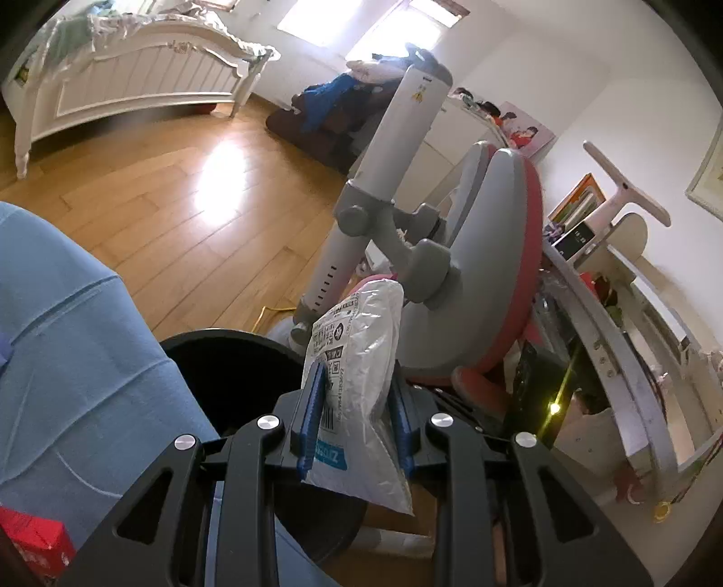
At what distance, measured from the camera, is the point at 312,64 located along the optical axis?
7.241ft

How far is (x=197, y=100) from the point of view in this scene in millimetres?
1331

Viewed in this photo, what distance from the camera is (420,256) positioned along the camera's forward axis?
0.382 m

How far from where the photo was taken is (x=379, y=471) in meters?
0.085

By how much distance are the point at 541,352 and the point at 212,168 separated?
1.614m

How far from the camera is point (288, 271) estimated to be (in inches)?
44.45

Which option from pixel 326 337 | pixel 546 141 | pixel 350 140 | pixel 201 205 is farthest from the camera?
pixel 350 140

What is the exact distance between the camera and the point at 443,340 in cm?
39.0

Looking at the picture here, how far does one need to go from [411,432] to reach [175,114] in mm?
2327

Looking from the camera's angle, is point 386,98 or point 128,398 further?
point 386,98

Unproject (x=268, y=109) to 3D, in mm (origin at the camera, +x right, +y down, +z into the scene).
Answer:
(-1019, -2256, 2580)

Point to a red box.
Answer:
(34, 549)

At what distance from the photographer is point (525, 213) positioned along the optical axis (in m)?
0.272

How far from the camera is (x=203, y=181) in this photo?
113.8cm

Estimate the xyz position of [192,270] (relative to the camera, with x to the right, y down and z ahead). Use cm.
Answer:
(-55.7, -10.6, 83.0)

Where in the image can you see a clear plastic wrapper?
(357, 384)

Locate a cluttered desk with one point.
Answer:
(610, 339)

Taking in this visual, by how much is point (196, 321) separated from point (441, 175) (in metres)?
1.784

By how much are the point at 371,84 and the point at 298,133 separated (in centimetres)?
76.9

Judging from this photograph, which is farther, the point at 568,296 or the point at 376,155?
the point at 376,155

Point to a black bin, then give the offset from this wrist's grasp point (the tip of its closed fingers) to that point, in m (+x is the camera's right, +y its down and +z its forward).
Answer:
[226, 361], offset (-0.154, 0.038, 0.172)
